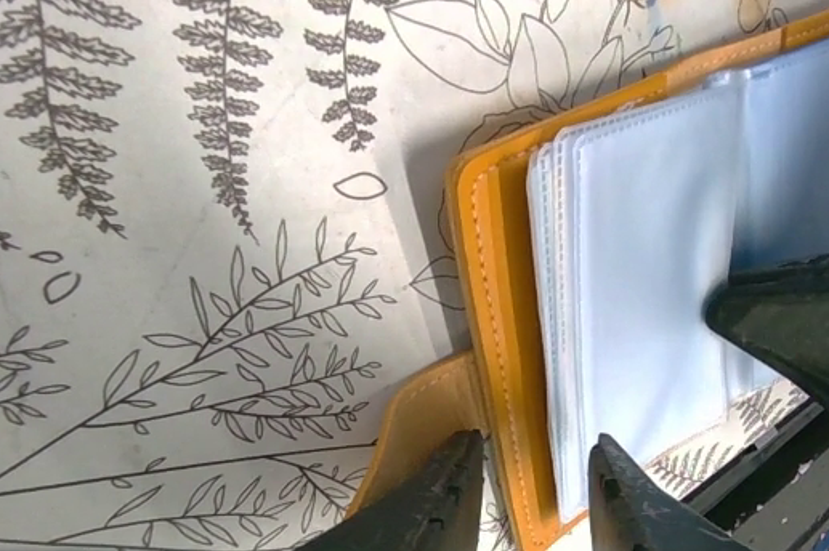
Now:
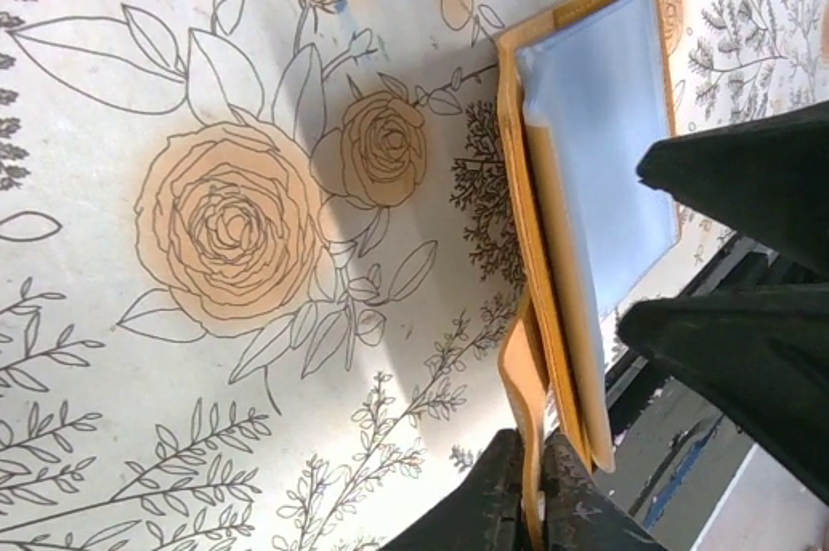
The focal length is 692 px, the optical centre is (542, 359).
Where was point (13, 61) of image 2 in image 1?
[383, 36]
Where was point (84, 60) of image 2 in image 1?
[435, 38]
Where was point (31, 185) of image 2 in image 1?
[372, 148]
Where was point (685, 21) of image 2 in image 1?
out of view
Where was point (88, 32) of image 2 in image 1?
[444, 13]
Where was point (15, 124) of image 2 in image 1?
[372, 92]
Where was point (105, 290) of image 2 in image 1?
[406, 251]
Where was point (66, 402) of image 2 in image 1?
[357, 349]
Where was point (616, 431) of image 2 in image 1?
[802, 460]
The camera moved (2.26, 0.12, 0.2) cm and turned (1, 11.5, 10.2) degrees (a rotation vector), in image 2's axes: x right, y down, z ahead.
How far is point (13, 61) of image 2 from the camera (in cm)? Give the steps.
In image 1: (383, 36)
Lens distortion: small
Without the rotation = (383, 36) rotated by (-1, -11.5, -10.2) degrees = (171, 74)
Parallax in x = 171 - 13 = 158 px
Pixels from centre = 171 - 542 = -371 px
Depth = (focal length · move right - pixels from centre · move ahead) / parallax = (692 · 2.26 - (-371) · 0.2) / 158 = (1563.92 - (-74.2)) / 158 = 1638.12 / 158 = 10.4 cm
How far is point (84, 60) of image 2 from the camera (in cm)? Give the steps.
In image 1: (435, 38)
Lens distortion: small
Without the rotation = (435, 38) rotated by (-1, -11.5, -10.2) degrees = (230, 71)
Parallax in x = 230 - 84 = 146 px
Pixels from centre = 230 - 542 = -312 px
Depth = (focal length · move right - pixels from centre · move ahead) / parallax = (692 · 2.26 - (-312) · 0.2) / 146 = (1563.92 - (-62.4)) / 146 = 1626.32 / 146 = 11.1 cm
